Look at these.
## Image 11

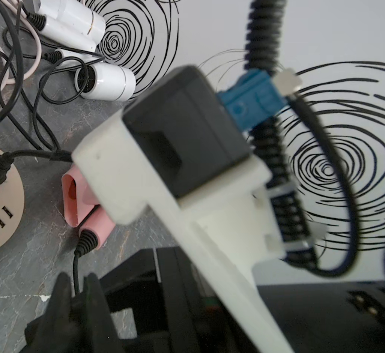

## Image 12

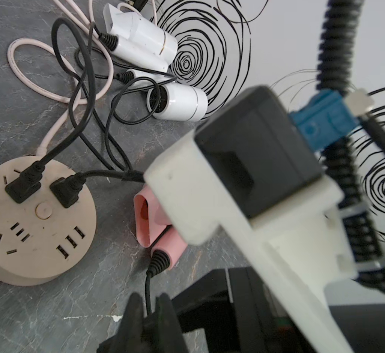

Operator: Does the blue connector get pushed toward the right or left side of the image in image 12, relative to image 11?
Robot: Right
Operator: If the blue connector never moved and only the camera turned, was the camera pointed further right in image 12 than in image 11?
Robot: No
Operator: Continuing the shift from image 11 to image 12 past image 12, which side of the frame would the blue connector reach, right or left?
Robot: Right
